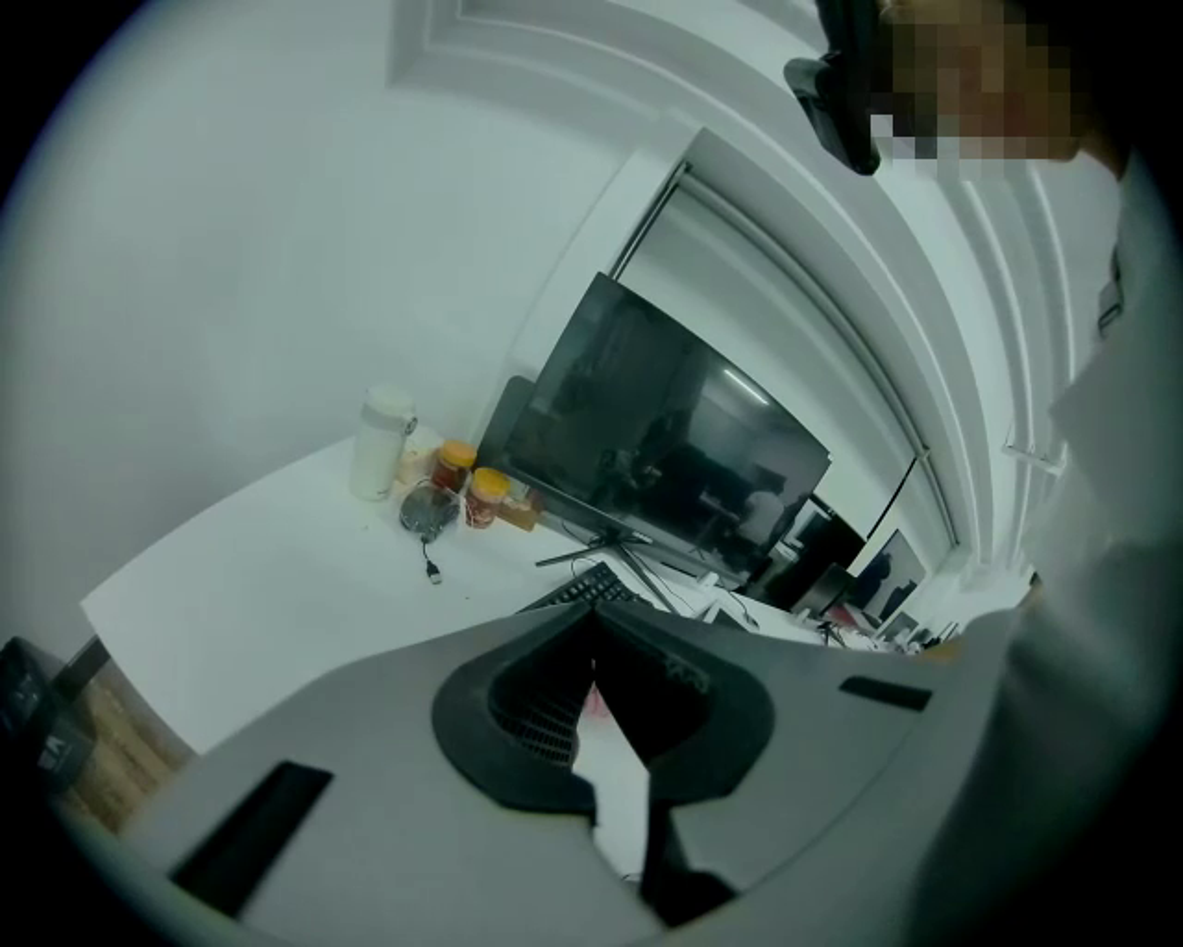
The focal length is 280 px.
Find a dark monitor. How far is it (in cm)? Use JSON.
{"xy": [638, 426], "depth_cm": 46.3}
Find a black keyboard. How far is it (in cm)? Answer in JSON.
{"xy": [597, 583], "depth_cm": 46.2}
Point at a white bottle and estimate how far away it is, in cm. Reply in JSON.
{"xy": [389, 413], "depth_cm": 32.3}
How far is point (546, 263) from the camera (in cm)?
51.8
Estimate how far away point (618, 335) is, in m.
0.413
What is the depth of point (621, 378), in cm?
43.5
